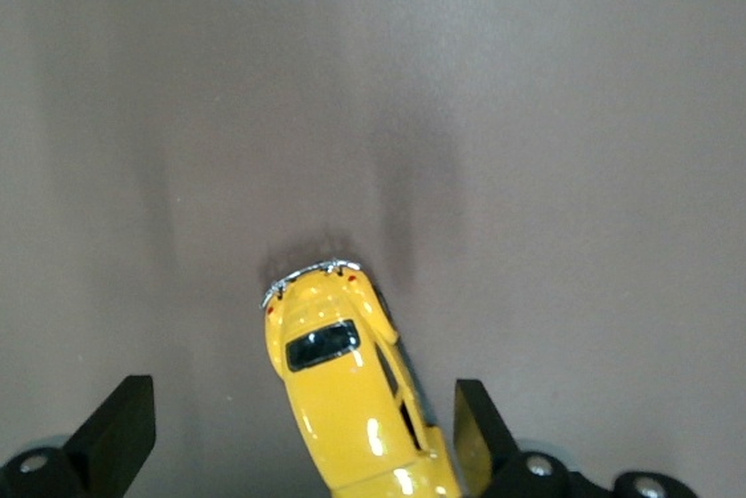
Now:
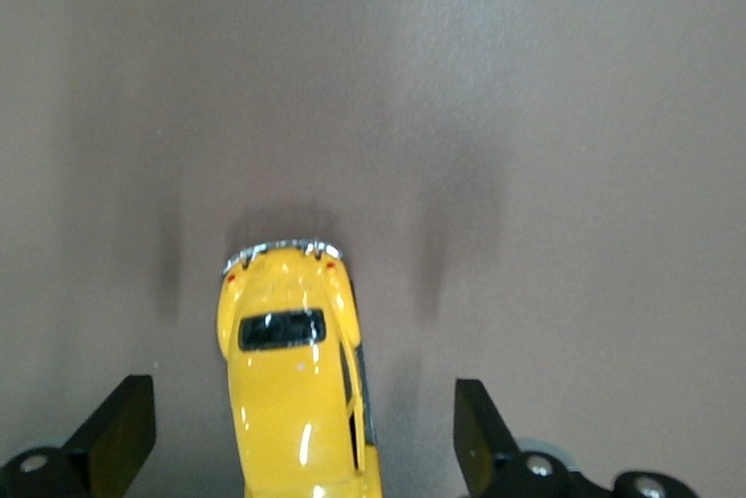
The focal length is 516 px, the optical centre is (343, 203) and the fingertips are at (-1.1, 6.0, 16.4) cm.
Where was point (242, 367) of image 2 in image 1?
[296, 385]
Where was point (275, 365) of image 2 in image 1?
[324, 377]
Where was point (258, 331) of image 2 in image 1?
[304, 350]
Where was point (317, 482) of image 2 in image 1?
[387, 470]
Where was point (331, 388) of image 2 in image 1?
[375, 386]
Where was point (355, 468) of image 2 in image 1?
[417, 450]
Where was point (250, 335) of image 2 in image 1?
[298, 355]
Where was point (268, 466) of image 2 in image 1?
[342, 465]
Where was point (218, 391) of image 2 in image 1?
[286, 409]
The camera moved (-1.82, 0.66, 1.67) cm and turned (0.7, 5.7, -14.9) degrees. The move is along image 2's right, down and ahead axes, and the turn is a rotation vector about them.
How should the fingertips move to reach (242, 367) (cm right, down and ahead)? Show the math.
Match in image 1: (296, 385)
Lens distortion: small
Corrected for the turn = (296, 385) rotated by (-0.7, -5.7, 14.9) degrees = (196, 370)
Disparity in x = 196 − 242 = -46 px
Pixels from centre = 196 − 343 = -147 px
Depth = (focal length × move right − pixels from centre × move ahead) / disparity = (516 × (-1.82) − (-147) × 1.67) / (-46) = (-939.12 − (-245.49)) / (-46) = -693.63 / (-46) = 15.1 cm
Right of the camera = (x − centre x) × depth / focal length = (242 − 343) × 15.1 / 516 = -3.0 cm
Down from the camera = (y − centre y) × depth / focal length = (367 − 203) × 15.1 / 516 = 4.8 cm
From the fingertips = (right, down, depth) − fingertips = (-3.0, 4.8, 15.1) − (-1.1, 6.0, 16.4) = (-1.9, -1.2, -1.3) cm
Would the fingertips close on that exact spot? maybe
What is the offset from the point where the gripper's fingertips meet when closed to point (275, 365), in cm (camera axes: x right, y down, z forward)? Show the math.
Match in image 1: (324, 377)
Lens distortion: small
Corrected for the turn = (324, 377) rotated by (-0.7, -5.7, 14.9) degrees = (227, 369)
Disparity in x = 227 − 275 = -48 px
Pixels from centre = 227 − 343 = -116 px
Depth = (focal length × move right − pixels from centre × move ahead) / disparity = (516 × (-1.82) − (-116) × 1.67) / (-48) = (-939.12 − (-193.72)) / (-48) = -745.4 / (-48) = 15.5 cm
Right of the camera = (x − centre x) × depth / focal length = (275 − 343) × 15.5 / 516 = -2.0 cm
Down from the camera = (y − centre y) × depth / focal length = (365 − 203) × 15.5 / 516 = 4.9 cm
From the fingertips = (right, down, depth) − fingertips = (-2.0, 4.9, 15.5) − (-1.1, 6.0, 16.4) = (-0.9, -1.1, -0.9) cm
Would the fingertips close on that exact spot? maybe
